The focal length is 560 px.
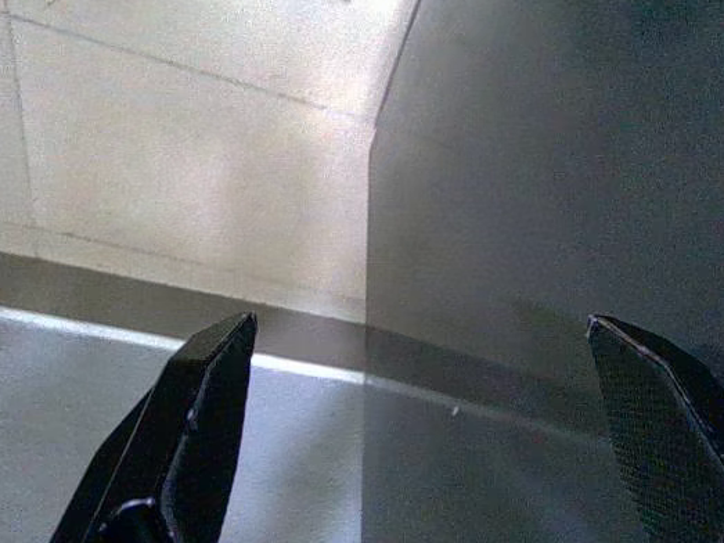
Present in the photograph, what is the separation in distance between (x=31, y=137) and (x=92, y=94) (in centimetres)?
10.3

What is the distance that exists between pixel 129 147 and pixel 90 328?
244 mm

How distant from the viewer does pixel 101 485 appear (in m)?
0.07

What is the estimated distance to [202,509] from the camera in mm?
81

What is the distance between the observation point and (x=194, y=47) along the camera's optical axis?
0.62 m

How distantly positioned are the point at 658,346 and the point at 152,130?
0.68 meters

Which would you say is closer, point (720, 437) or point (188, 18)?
point (720, 437)

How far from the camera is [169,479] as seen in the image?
72 mm

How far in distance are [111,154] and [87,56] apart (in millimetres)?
120

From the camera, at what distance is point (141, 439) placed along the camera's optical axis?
7.6 centimetres

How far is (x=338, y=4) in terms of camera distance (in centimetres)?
59.2

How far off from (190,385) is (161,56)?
0.63m

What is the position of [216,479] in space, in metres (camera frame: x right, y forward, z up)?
(-0.022, 0.086, -0.031)

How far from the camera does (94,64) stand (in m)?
0.63

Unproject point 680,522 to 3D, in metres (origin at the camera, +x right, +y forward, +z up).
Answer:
(0.046, 0.079, -0.036)

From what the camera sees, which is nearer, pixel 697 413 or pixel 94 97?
pixel 697 413

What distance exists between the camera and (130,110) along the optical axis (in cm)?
66.4

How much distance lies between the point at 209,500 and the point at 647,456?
69 millimetres

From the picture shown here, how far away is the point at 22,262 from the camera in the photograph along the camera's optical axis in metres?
0.79

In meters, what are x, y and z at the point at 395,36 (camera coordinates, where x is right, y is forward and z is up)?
(0.037, 0.613, 0.260)
